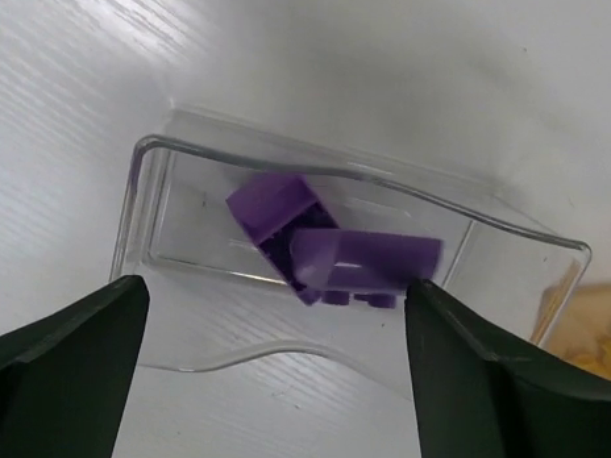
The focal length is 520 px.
Operator: Estimate how far from the lens the spot at pixel (67, 362) is. (in m) Answer in a sentence.
Robot: The depth is 0.099 meters.
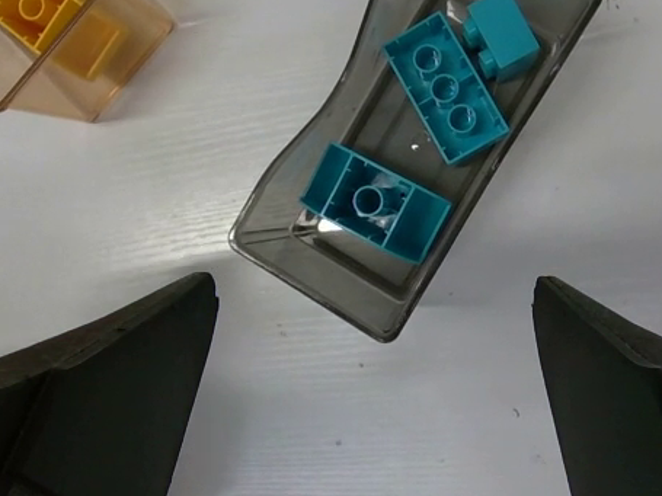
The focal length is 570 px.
Operator: Estimate how far from the lens the spot at pixel (427, 214) is. (in m) Answer in a sentence.
Robot: The depth is 0.248 meters.
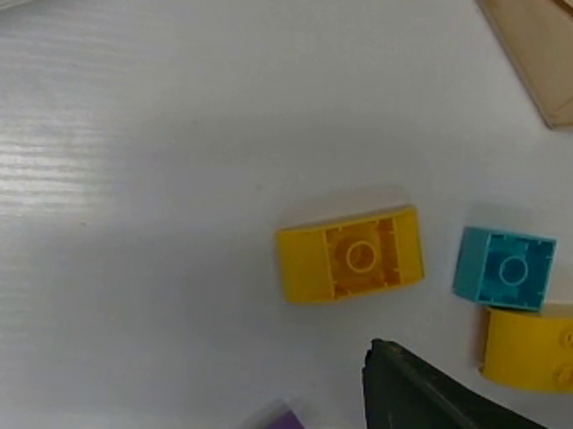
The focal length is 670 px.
Operator: Estimate how far from the lens the spot at pixel (543, 335) is. (in m) Answer in a sentence.
Robot: The depth is 0.288 meters.
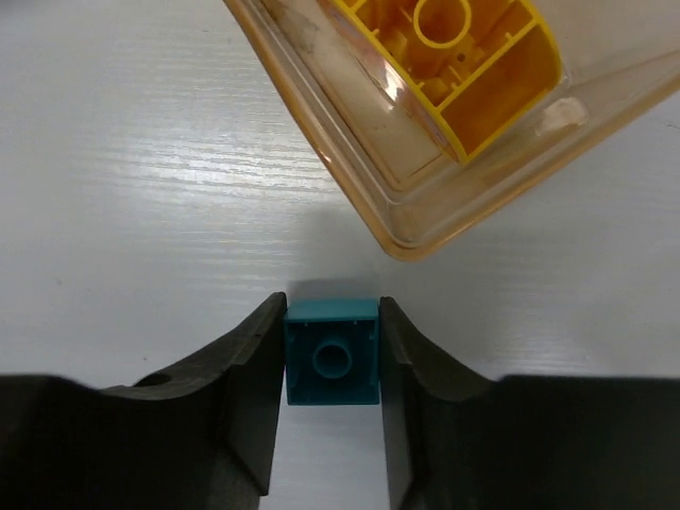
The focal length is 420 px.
Operator: Estimate how far from the lens the spot at pixel (226, 199) is. (in m) Answer in a sentence.
Robot: The depth is 0.150 meters.
